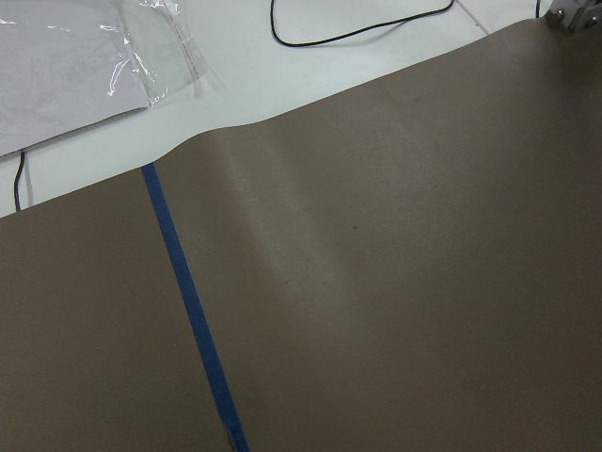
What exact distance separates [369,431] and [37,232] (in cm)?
24.1

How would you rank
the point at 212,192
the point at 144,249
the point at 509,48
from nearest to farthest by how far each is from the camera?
1. the point at 144,249
2. the point at 212,192
3. the point at 509,48

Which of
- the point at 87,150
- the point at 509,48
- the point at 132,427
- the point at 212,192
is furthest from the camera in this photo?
the point at 509,48

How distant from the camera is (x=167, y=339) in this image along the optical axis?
0.26 m

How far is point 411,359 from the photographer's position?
0.871 feet

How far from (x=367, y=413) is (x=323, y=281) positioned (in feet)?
0.27

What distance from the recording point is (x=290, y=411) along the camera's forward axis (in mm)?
248

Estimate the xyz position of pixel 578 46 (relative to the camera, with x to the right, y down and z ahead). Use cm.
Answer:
(25.4, -16.7, 40.0)

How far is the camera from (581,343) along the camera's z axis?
0.909 ft

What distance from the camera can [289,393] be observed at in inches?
9.94

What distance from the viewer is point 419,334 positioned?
10.72 inches

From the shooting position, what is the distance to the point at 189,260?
0.931 ft

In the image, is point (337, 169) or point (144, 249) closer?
point (144, 249)

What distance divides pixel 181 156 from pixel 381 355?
0.637 feet

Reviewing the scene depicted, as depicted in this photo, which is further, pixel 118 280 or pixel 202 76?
pixel 202 76

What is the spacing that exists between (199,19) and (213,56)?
2.41 inches

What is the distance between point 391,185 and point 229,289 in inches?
5.44

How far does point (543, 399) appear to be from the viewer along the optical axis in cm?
26.0

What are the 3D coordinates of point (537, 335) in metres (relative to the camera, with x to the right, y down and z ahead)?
(0.150, 0.068, 0.277)

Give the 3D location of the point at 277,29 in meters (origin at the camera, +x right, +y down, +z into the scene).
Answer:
(-0.023, -0.190, 0.418)

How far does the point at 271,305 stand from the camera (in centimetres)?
27.5

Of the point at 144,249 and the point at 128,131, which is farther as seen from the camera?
the point at 128,131

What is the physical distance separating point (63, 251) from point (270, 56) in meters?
0.24
